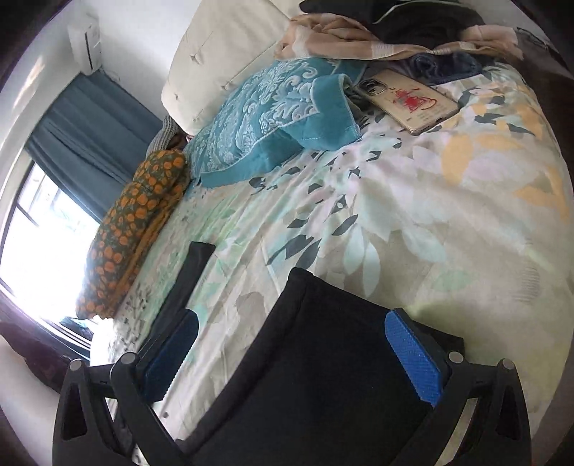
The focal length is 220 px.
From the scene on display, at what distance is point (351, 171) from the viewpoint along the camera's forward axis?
20.5 centimetres

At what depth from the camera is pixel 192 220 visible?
57.9 centimetres

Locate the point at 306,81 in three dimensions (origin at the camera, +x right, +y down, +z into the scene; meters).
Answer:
(0.022, -0.223, 0.239)

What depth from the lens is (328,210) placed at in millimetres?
202

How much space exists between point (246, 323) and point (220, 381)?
0.209 feet

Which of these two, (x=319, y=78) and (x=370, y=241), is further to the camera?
(x=319, y=78)

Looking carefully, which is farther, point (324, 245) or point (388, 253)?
point (324, 245)

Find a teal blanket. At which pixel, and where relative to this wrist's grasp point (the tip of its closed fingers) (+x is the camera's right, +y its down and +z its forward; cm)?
[272,118], offset (-2.6, -21.5, 14.2)

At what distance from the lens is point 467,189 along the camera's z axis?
106 mm

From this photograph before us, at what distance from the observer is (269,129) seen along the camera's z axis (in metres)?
0.29

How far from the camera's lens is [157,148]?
5.278 ft

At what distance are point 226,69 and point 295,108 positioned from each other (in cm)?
60.4

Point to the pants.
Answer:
(316, 358)

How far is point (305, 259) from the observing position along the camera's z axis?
0.610ft

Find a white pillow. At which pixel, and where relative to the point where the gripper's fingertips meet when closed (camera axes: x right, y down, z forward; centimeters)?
[222,64], offset (-23.8, -67.7, 42.5)

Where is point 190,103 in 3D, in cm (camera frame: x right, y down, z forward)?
(-50.7, -72.6, 86.8)

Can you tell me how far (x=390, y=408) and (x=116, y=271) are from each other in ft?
3.58

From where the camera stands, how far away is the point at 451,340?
7.7cm

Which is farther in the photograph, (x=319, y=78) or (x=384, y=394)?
(x=319, y=78)

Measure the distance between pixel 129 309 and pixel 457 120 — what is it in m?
1.01

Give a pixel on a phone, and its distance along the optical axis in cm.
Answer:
(409,100), 18.8 cm
